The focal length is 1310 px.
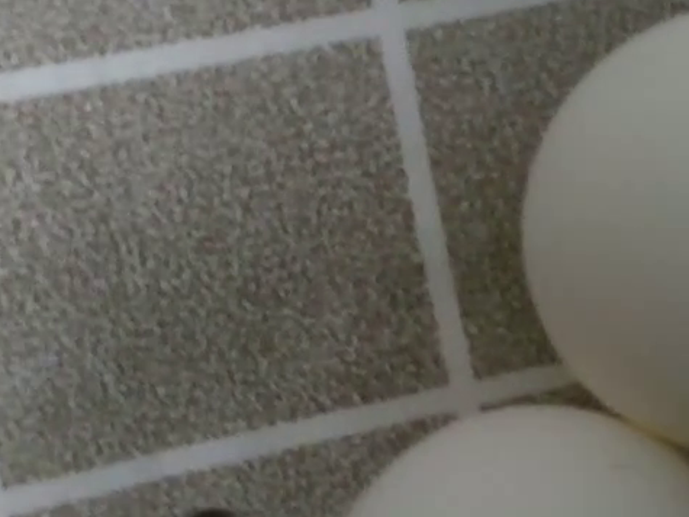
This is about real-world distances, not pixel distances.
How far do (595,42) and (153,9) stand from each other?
4.3 cm

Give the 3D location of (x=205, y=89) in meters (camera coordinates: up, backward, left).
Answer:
(0.016, -0.129, 0.013)

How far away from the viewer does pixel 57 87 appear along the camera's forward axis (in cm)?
12.8

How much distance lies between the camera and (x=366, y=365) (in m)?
0.130

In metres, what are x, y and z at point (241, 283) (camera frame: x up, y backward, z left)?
(-0.002, -0.129, 0.010)

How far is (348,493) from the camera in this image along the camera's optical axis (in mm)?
130

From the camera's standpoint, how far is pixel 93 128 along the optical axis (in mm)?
129

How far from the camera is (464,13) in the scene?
13.0 cm

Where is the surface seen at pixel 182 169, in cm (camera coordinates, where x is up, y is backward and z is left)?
(0.9, -12.9, 1.6)

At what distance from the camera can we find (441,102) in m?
0.130

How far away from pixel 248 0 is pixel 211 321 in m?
0.031

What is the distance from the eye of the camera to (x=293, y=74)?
0.424 feet

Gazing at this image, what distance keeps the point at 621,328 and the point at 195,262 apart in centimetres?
4.4

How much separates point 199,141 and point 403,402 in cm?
3.2

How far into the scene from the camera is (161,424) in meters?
0.129

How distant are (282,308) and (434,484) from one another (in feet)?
0.109

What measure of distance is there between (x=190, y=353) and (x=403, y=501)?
35mm

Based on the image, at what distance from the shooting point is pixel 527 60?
5.11 inches
